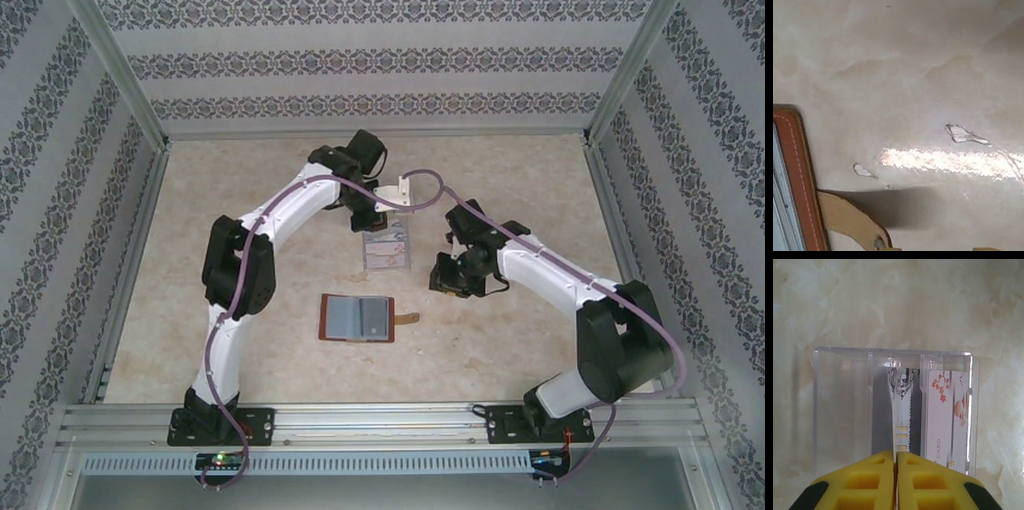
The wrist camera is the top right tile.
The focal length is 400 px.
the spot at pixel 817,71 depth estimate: 17 cm
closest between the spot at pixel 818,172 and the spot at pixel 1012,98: the spot at pixel 1012,98
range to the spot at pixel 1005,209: 16 cm
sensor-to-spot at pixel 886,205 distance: 18 cm
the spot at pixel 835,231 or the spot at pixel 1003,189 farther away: the spot at pixel 835,231
